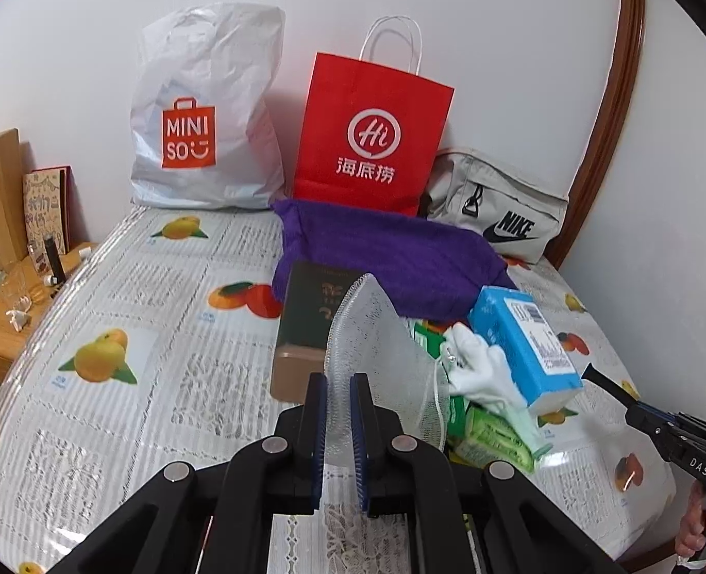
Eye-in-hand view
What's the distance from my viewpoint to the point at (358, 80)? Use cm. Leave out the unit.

41.3

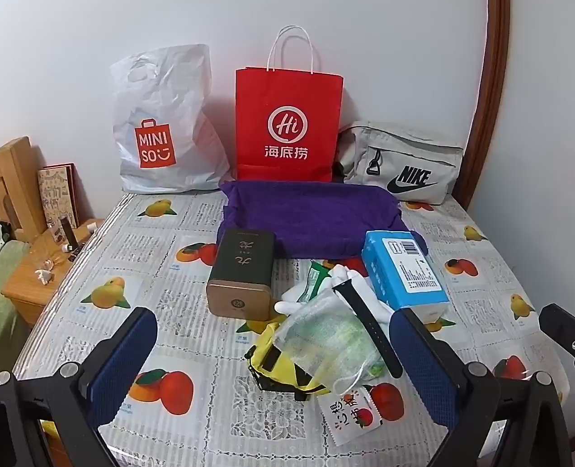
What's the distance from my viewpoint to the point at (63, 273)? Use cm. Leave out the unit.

56.6

